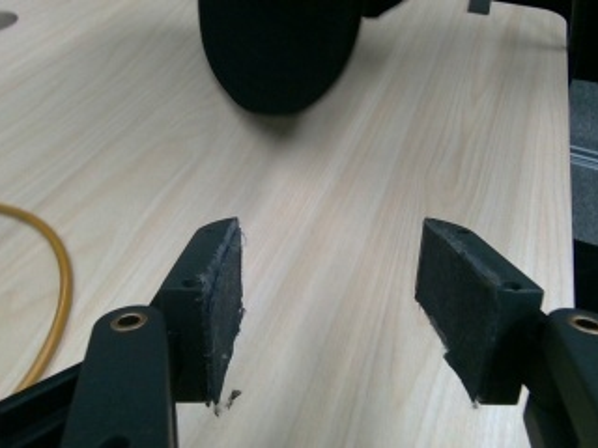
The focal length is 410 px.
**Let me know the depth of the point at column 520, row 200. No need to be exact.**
About 244 mm.

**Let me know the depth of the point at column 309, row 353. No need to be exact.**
About 182 mm.

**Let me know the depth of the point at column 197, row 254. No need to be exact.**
About 84 mm.

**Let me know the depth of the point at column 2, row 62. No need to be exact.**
About 339 mm.

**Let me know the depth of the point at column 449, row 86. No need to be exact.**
About 323 mm.

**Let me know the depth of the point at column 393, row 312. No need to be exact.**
About 195 mm.

